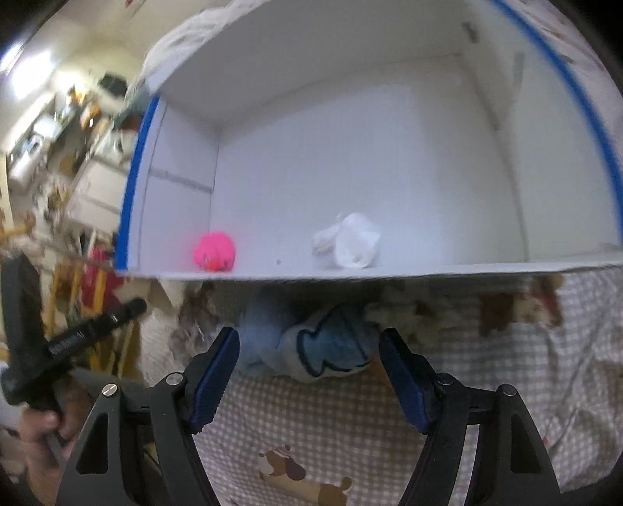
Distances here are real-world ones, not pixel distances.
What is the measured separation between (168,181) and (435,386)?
0.296m

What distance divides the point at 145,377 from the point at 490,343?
1.339ft

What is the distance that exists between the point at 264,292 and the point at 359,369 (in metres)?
0.082

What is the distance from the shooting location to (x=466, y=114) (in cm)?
13.9

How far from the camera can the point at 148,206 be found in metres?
0.206

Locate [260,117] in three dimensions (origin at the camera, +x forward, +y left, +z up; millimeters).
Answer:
(253, 62, 192)

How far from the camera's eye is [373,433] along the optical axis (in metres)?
0.126

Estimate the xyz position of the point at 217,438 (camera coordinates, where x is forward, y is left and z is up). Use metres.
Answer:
(0.173, 0.087, -0.160)

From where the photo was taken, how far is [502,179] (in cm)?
12.8

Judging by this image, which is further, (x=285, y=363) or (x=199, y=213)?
(x=199, y=213)

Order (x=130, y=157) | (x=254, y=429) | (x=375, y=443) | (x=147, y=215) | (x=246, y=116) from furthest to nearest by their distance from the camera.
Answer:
(x=130, y=157) > (x=246, y=116) > (x=147, y=215) > (x=254, y=429) > (x=375, y=443)

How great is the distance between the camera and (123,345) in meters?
0.854

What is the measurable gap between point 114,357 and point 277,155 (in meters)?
1.168

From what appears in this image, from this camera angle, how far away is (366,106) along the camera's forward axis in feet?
0.610

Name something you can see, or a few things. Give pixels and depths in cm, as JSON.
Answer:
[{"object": "bedspread", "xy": [331, 420], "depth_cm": 14.3}, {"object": "crumpled white cloth", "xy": [351, 241], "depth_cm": 13.1}, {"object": "pink soft ball", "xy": [215, 251], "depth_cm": 23.4}]

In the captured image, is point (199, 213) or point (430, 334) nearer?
point (430, 334)

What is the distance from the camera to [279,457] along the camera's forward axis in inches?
5.77

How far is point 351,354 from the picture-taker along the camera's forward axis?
0.125m
